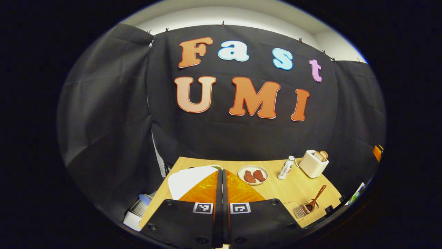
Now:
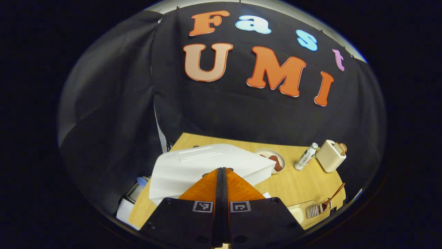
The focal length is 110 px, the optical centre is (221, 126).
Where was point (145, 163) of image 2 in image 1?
[146, 183]
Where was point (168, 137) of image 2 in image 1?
[166, 160]
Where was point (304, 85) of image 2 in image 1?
[279, 106]
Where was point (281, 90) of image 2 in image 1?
[259, 114]
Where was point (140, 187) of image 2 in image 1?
[142, 203]
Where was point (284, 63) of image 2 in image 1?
[260, 89]
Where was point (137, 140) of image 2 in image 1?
[138, 162]
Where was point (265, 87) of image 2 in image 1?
[245, 114]
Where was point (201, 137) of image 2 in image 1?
[195, 159]
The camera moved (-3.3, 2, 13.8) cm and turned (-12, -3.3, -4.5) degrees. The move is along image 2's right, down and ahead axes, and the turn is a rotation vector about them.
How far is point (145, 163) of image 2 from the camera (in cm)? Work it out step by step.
Match in image 1: (146, 183)
Lens distortion: too large to triangulate
Depth by eye ≈ 88.4 cm
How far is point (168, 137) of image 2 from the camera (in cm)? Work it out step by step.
Match in image 1: (166, 160)
Lens distortion: too large to triangulate
Depth by eye ≈ 110.3 cm
